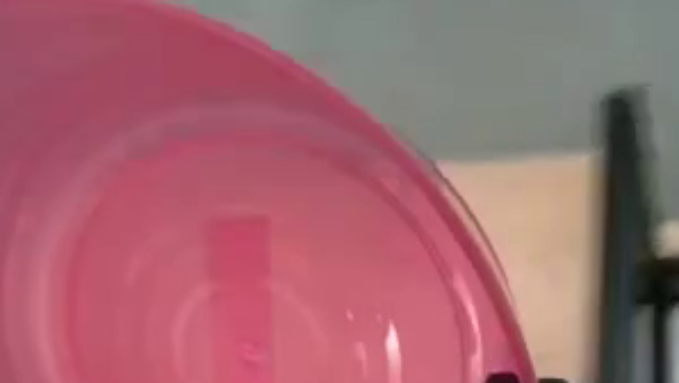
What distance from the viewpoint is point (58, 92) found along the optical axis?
0.147m

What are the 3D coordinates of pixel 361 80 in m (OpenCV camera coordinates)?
(0.053, -0.232, 1.640)

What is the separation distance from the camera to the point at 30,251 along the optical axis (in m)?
0.164

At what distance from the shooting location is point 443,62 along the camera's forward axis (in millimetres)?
1572

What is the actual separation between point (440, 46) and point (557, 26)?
9.69 inches

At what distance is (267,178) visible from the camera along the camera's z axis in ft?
0.473

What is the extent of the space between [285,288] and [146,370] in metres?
0.037

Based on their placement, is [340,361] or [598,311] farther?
[598,311]

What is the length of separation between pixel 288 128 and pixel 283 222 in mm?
18

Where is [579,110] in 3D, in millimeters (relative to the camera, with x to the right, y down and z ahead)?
(450, -153, 1366)

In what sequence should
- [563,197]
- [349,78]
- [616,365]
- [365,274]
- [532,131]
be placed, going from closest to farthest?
[365,274] < [616,365] < [563,197] < [532,131] < [349,78]

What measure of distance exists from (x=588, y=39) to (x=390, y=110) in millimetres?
420

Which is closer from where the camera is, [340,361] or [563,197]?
[340,361]

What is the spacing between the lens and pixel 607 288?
0.205 m

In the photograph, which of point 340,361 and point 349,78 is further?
point 349,78

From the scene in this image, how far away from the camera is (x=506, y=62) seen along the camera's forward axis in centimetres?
150.2

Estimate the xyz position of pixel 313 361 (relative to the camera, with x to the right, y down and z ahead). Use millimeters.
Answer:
(-5, 34, 147)

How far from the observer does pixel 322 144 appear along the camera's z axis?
0.137 metres

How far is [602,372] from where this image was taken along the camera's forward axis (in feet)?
0.634

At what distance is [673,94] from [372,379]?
1.321 meters

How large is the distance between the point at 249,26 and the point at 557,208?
5.649 ft

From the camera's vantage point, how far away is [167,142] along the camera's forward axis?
149 millimetres

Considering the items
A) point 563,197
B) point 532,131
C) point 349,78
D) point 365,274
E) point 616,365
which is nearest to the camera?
point 365,274
